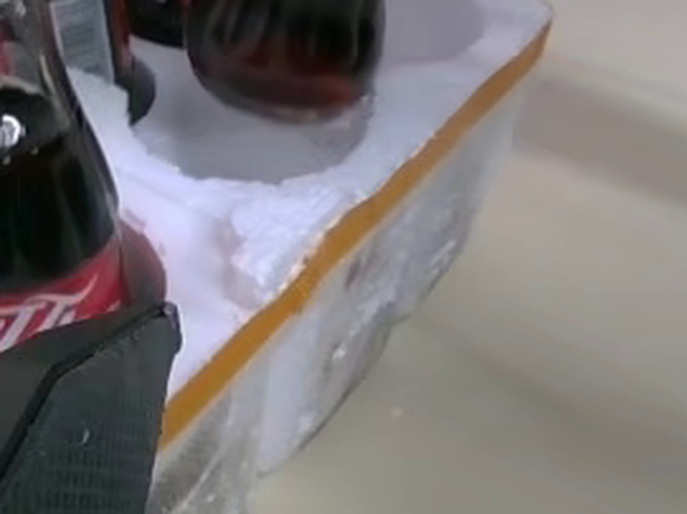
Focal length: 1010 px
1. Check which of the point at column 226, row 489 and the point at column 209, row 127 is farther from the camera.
point at column 209, row 127
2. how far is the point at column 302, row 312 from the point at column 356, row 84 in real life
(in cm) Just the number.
6.7
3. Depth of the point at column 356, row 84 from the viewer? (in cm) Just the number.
28.3
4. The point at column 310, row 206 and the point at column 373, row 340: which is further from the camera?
point at column 373, row 340
